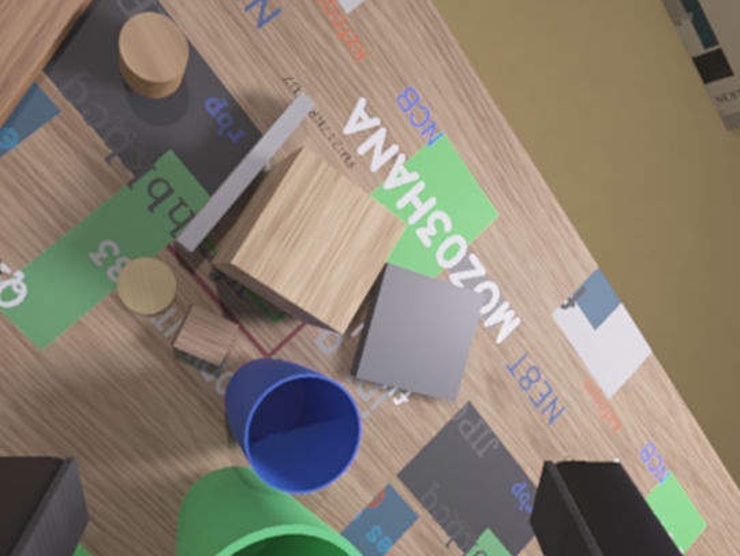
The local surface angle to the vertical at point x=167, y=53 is 90 degrees.
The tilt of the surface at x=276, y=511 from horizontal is 83 degrees.
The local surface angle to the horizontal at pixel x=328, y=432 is 88 degrees.
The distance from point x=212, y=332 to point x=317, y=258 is 2.5 inches.
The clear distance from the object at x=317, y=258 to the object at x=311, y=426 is 0.7 inches.
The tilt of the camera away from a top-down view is 23 degrees.
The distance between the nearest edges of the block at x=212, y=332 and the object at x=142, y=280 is 0.3 inches.
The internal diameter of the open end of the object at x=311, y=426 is 1.8 inches.
